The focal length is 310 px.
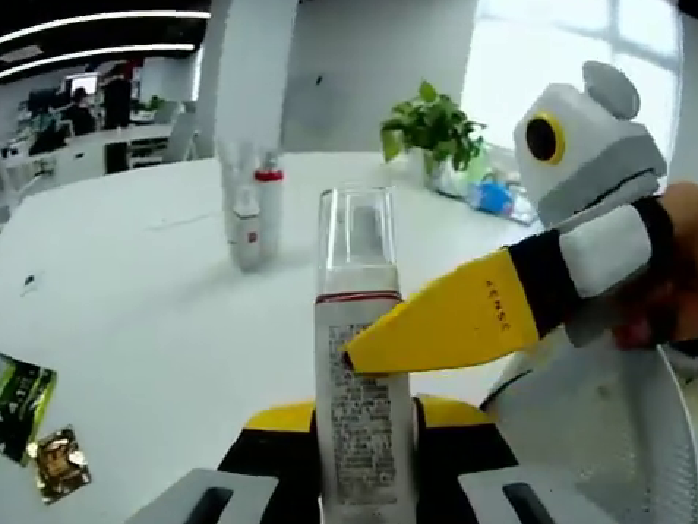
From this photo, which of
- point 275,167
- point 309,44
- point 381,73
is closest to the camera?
point 275,167

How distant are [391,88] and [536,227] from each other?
2.348 m

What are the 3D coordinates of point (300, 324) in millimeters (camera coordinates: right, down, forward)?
(-55, 70, 342)

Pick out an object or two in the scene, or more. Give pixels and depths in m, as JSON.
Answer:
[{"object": "white table", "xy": [129, 303], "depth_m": 0.317}]

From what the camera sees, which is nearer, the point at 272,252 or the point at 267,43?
the point at 272,252

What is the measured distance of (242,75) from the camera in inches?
93.65

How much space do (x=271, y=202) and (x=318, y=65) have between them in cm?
344.0

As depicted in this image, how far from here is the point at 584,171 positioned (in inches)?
4.26

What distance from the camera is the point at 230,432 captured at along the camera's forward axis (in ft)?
0.686

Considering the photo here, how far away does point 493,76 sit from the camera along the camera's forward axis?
195.3 cm

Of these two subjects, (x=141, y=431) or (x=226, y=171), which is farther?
(x=226, y=171)

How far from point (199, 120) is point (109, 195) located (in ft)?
8.034

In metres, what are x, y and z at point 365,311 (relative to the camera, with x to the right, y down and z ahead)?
(0.005, 0.015, 0.092)

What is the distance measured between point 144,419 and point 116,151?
273.4 cm

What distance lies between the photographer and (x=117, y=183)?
2.402ft

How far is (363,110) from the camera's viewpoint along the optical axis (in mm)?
2848

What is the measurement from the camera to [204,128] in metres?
2.573

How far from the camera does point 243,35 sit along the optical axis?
2163 mm
